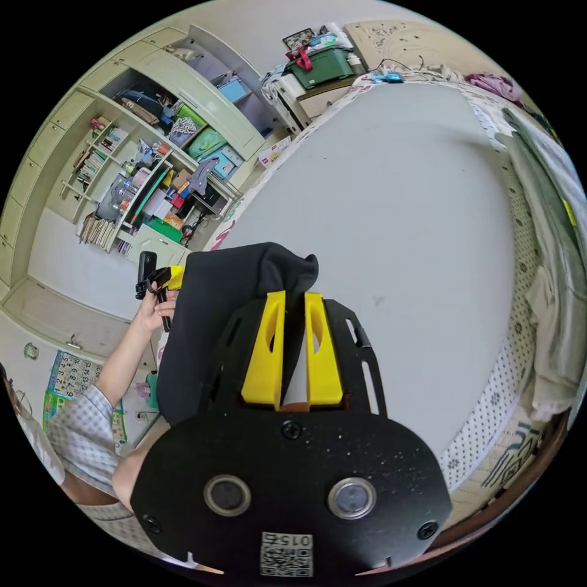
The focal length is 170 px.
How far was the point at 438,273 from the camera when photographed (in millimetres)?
149

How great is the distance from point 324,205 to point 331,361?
0.908 feet

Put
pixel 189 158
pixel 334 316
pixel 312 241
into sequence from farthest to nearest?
pixel 189 158 → pixel 312 241 → pixel 334 316

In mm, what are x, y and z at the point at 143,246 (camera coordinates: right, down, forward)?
(-1783, -598, 1519)

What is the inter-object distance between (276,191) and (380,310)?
0.371m

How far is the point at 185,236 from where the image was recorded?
7.362ft

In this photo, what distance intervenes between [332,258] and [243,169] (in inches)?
100.83

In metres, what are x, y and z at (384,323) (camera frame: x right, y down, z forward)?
(0.095, 0.027, 0.166)

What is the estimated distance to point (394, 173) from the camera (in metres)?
0.220

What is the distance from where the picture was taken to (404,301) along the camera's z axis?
162 mm

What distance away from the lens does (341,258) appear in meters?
0.220

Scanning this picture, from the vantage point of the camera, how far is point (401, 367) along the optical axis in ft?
0.469

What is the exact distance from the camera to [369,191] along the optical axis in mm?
234

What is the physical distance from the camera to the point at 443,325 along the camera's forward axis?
0.133 meters

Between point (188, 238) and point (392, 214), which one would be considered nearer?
point (392, 214)

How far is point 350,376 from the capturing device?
65mm

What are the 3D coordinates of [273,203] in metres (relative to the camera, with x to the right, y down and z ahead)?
(-0.049, -0.215, 0.360)

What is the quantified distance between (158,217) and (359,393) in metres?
2.681

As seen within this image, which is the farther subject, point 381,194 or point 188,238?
point 188,238

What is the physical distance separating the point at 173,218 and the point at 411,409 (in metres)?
2.762

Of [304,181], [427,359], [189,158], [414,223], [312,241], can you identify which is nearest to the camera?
[427,359]

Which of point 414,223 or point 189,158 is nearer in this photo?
point 414,223

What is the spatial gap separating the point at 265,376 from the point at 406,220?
242 mm
